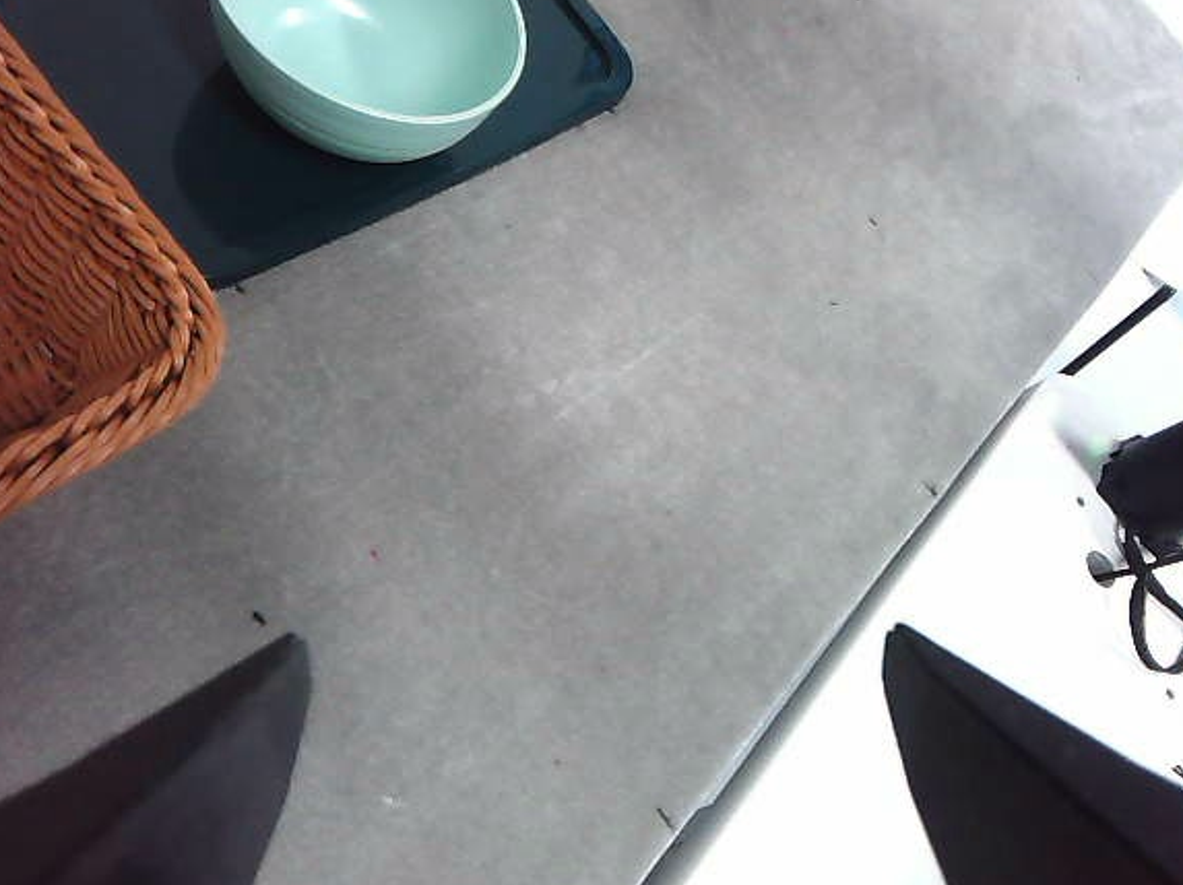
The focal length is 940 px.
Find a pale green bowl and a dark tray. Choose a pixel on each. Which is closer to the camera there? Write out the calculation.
Pale green bowl: at (374, 42), depth ~ 40.6 cm
Dark tray: at (104, 7), depth ~ 36.6 cm
Depths: 36.6 < 40.6
Closer: dark tray
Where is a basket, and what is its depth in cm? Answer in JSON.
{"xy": [73, 326], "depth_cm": 29.2}
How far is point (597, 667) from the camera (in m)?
0.351
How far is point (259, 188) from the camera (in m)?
0.365
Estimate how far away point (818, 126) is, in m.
0.544
